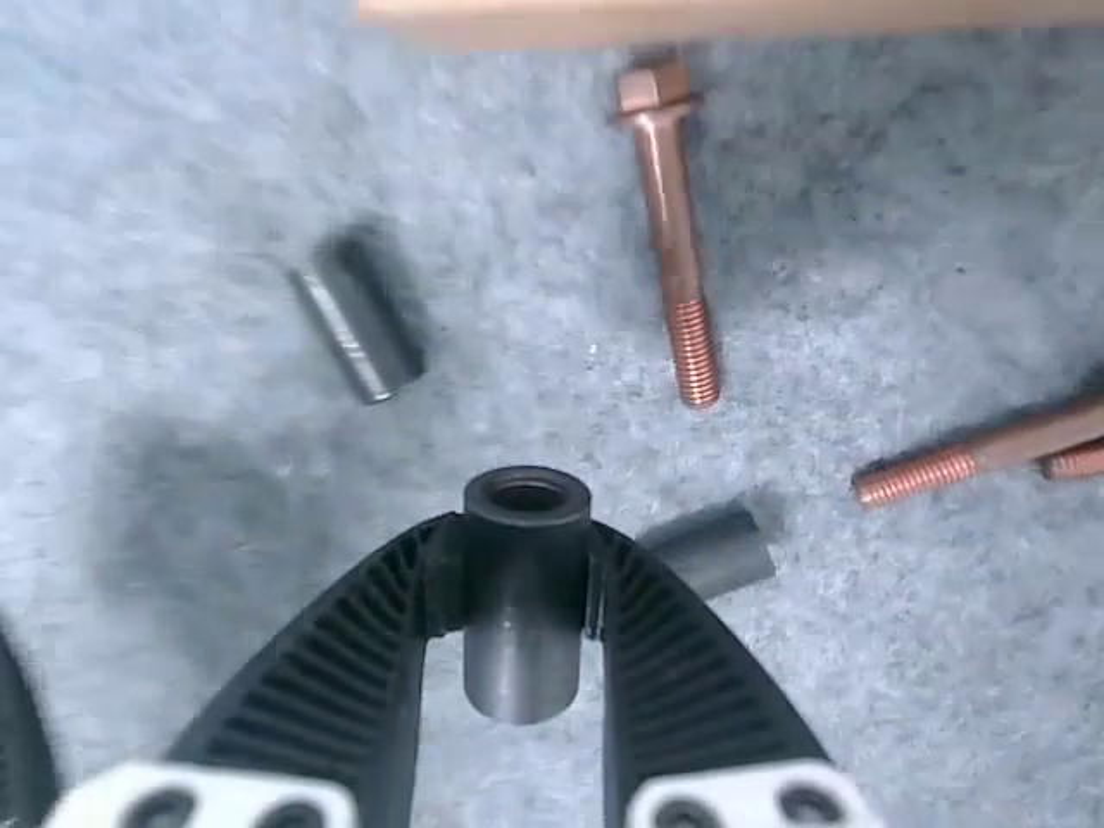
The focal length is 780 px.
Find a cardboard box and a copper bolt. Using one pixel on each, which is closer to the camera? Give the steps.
Cardboard box: at (457, 25), depth ≈ 10.5 cm
Copper bolt: at (658, 99), depth ≈ 15.1 cm
Compare the depths: 10.5 < 15.1
Closer to the camera: cardboard box
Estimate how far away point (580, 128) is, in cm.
16.9
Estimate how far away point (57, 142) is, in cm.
17.3
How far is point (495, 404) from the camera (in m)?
0.194
